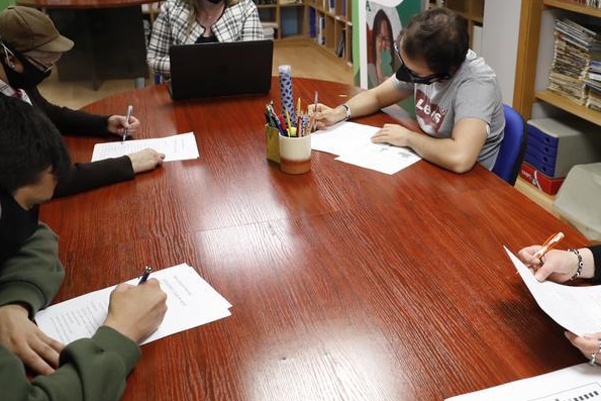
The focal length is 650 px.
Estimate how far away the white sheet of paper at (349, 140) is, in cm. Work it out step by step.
Edges: (313, 149), (379, 128)
Physical size ≈ 23.1 cm
Size in the image = √((379 - 313)² + (149 - 128)²) = 69 px
Distance from the camera = focal length · physical size / size in the image = 650 · 23.1 / 69 = 217.6 cm
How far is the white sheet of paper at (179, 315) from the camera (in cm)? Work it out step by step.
Edges: (53, 339), (213, 287)
Physical size ≈ 30.8 cm
Size in the image = √((213 - 53)² + (339 - 287)²) = 168 px
Distance from the camera = focal length · physical size / size in the image = 650 · 30.8 / 168 = 119.2 cm
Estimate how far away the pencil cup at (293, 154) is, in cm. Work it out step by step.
Edges: (295, 136), (295, 174)
Physical size ≈ 10.4 cm
Size in the image = 174 - 136 = 38 px
Distance from the camera = focal length · physical size / size in the image = 650 · 10.4 / 38 = 177.9 cm
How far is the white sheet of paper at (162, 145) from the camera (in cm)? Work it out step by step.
Edges: (91, 158), (197, 144)
Physical size ≈ 33.3 cm
Size in the image = √((197 - 91)² + (158 - 144)²) = 107 px
Distance from the camera = focal length · physical size / size in the image = 650 · 33.3 / 107 = 202.3 cm
